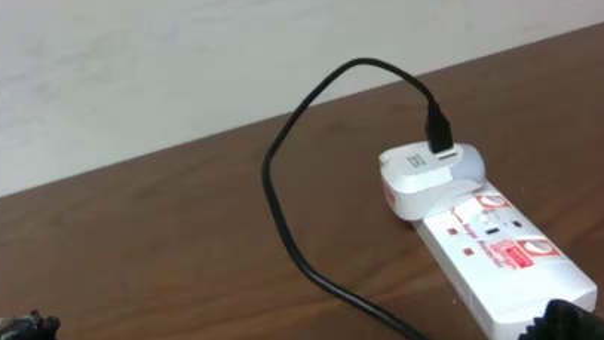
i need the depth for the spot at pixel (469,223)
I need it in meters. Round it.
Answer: 0.32
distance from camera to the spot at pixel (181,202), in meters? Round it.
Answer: 0.49
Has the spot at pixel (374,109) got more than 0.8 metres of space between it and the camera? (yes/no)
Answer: No
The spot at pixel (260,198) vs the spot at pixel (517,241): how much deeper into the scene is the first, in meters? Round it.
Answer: 0.16
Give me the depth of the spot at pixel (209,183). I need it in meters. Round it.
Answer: 0.51
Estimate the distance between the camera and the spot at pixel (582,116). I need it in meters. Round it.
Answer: 0.46
